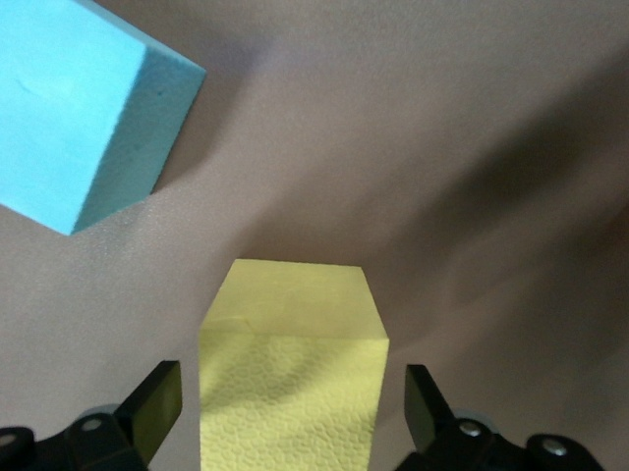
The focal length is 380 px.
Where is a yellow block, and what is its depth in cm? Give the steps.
Position in the image: (293, 342)
Opposite edges: (200, 365), (384, 365)
Apparent span = 384 - 200 = 184 px
Physical span ≈ 5.9 cm
Depth = focal length × physical span / apparent span = 380 × 5.9 / 184 = 12.2 cm
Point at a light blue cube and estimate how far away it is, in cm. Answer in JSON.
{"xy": [96, 97], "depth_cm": 9.9}
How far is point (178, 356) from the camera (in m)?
0.192
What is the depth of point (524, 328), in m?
0.192
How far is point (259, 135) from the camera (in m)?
0.159
